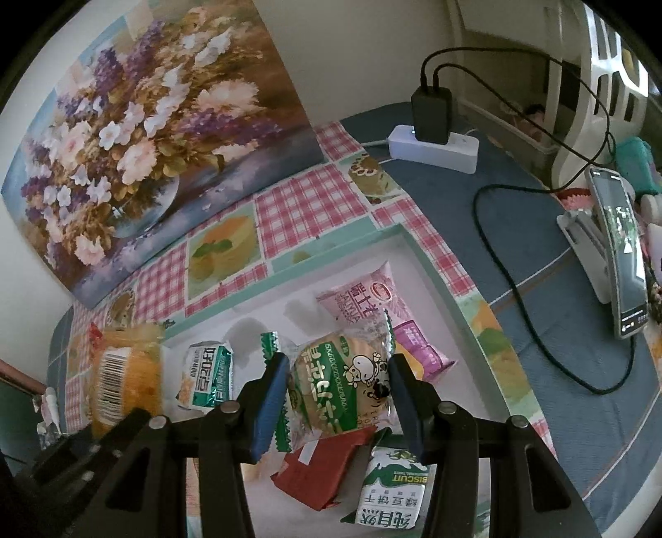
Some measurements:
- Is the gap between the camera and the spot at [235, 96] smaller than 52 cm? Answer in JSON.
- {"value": true}
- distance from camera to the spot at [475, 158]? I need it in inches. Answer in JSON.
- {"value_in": 9.4}
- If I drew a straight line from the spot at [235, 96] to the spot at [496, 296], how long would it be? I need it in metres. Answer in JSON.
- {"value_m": 0.369}
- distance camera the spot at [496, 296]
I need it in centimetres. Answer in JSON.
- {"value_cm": 18.6}
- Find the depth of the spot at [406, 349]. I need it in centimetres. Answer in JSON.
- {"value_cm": 15.3}
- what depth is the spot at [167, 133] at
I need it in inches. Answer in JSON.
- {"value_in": 9.3}
